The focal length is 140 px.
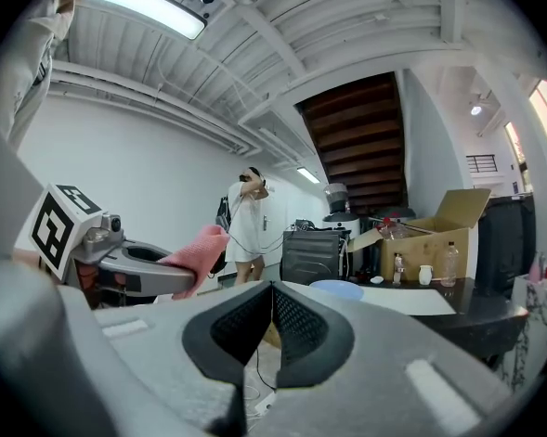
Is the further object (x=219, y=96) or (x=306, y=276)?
(x=219, y=96)

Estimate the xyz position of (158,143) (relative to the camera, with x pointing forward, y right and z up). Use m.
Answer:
(1.426, -1.532, 0.988)

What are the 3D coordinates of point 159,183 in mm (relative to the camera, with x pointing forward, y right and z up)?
(1478, -1451, 439)

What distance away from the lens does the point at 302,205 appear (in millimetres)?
4007

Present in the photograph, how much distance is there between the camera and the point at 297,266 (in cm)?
118.8

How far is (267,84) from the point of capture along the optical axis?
51.93 inches

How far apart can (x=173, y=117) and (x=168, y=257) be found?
226.6cm

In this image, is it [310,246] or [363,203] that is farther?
[363,203]

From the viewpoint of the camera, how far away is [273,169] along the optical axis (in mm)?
3177

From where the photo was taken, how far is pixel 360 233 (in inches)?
67.99

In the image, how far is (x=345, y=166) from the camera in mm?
2037

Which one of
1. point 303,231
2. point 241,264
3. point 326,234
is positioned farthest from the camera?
point 241,264

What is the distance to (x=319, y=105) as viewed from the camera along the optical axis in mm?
1398

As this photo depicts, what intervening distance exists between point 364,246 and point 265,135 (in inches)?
80.99

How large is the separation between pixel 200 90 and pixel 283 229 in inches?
120.45

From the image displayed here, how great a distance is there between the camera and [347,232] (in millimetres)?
1232

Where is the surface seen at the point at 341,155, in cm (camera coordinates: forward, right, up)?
(187.6, 101.2, 93.8)

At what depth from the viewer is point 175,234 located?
1.630 meters

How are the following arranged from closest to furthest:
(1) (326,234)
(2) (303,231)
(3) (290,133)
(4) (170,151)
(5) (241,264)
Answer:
(1) (326,234), (2) (303,231), (5) (241,264), (4) (170,151), (3) (290,133)

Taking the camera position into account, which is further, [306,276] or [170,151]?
[170,151]

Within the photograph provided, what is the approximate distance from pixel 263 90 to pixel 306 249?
193.1 centimetres

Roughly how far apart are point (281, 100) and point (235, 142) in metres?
1.040

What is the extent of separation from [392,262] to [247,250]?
1152 millimetres
